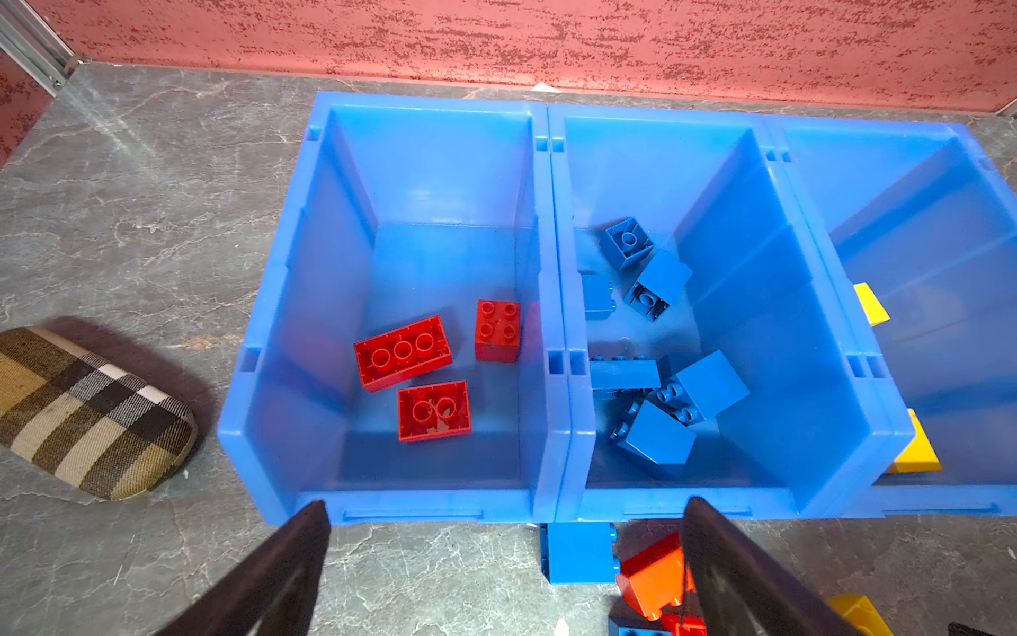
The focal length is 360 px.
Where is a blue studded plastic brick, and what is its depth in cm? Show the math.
Position in the image: (626, 246)
Edges: (606, 257), (643, 231)
Apparent size = √((643 − 606)² + (257 − 231)²) = 45 px
Real size ≈ 4.0 cm
Distance = focal length × real size ÷ apparent size = 360 × 4.0 ÷ 45 = 32.0 cm
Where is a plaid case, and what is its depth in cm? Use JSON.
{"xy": [90, 422], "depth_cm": 21.6}
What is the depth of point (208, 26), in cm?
39.2
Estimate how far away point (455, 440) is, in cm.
25.8
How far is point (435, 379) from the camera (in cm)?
27.4
